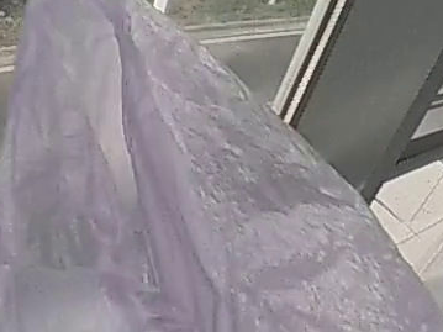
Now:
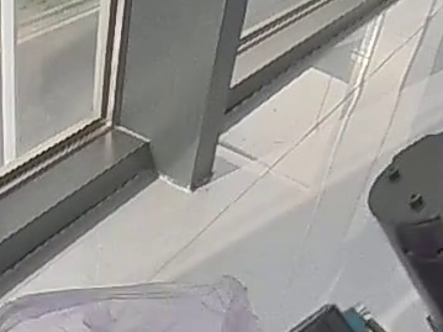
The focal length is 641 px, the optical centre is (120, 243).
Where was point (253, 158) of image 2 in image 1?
[399, 221]
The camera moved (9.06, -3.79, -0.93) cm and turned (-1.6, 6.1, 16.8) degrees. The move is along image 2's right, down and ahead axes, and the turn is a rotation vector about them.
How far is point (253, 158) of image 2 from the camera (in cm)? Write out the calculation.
Match in image 1: (399, 221)
Lens distortion: too large to triangulate
Depth by eye ~ 101.6 cm
